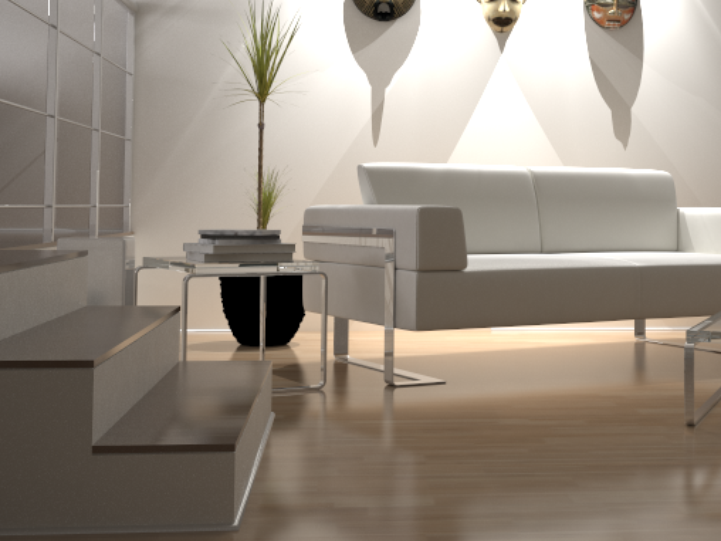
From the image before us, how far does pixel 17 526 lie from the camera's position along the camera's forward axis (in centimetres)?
231

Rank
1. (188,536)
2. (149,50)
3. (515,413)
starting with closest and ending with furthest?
(188,536) → (515,413) → (149,50)

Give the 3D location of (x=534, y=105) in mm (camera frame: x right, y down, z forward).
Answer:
(818, -775, 5774)

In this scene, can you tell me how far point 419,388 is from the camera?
13.2ft

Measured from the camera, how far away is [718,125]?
579cm

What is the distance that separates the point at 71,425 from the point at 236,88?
11.9 ft

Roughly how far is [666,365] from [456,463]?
191cm

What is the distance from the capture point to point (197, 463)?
2.31m

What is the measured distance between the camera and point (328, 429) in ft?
10.8

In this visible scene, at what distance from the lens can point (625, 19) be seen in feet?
18.8

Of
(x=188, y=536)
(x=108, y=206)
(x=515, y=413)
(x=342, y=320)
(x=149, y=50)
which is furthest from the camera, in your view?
(x=149, y=50)

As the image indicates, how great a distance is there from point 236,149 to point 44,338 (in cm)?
318

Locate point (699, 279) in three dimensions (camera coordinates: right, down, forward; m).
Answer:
(1.21, 0.03, 4.40)

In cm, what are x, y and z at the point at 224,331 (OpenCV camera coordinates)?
(-61, 27, 580)

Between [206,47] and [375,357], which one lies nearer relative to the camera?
[375,357]

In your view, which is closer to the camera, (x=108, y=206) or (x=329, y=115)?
(x=108, y=206)

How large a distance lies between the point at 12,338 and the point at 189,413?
40 centimetres

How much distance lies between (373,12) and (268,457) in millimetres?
3211

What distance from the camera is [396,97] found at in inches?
227

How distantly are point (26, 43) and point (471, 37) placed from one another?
6.66 feet

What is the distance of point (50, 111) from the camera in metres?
4.22

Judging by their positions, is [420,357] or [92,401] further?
[420,357]

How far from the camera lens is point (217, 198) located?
5.77 m
